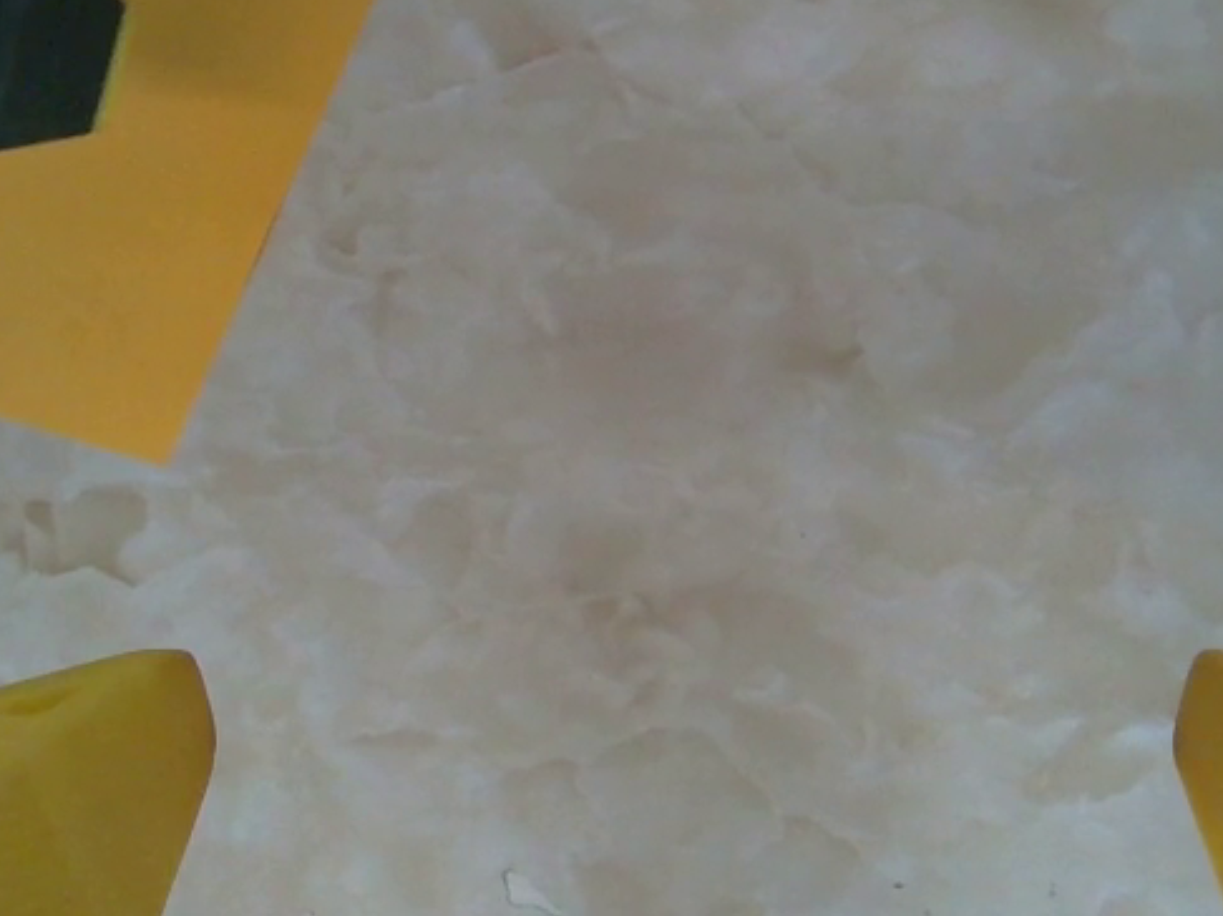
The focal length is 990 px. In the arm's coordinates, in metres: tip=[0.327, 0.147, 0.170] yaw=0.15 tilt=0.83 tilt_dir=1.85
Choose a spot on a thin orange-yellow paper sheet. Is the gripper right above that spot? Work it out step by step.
Thin orange-yellow paper sheet: pixel (66, 278)
Where the gripper would land: (788, 706)
Gap right in the image ≈ -0.221 m
Gap up in the image ≈ 0.129 m
Image right, in the arm's axes = (cos(yaw), sin(yaw)) = (cos(0.15), sin(0.15)) = (0.989, 0.149)
Image up, in the arm's axes = (-sin(yaw), cos(yaw)) = (-0.149, 0.989)
Move = gap right × image right + gap up × image up = -0.221 × (0.989, 0.149) + 0.129 × (-0.149, 0.989) = (-0.238, 0.095) m
Target = tip + move = (0.327, 0.147) + (-0.238, 0.095) = (0.089, 0.242) m
Length of the move = √((-0.238)² + 0.095²) = 0.256 m
Lined up (within 0.02 m)? 0.256 ≥ 0.02, so no
